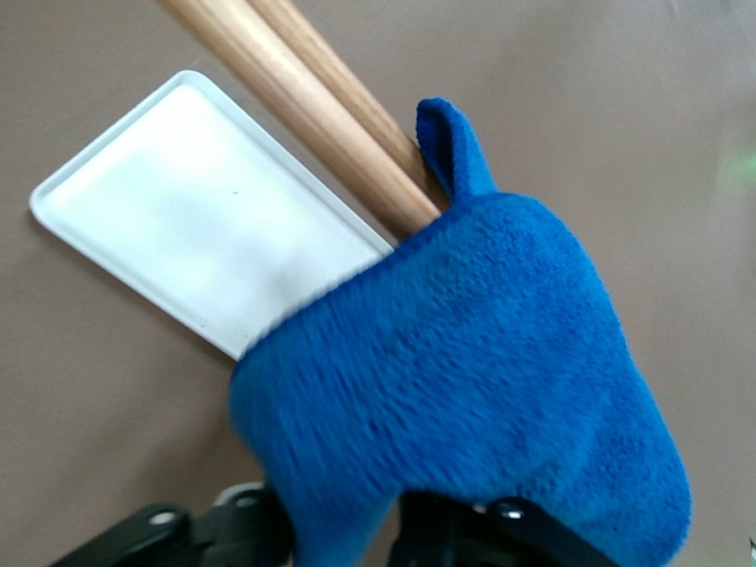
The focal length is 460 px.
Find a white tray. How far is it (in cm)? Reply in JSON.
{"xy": [189, 225], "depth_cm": 21.7}
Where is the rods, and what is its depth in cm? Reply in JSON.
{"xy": [319, 112], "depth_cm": 11.2}
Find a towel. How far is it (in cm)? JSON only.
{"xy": [473, 378], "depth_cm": 10.1}
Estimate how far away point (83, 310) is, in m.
0.190
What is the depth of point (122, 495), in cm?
18.5
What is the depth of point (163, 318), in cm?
20.7
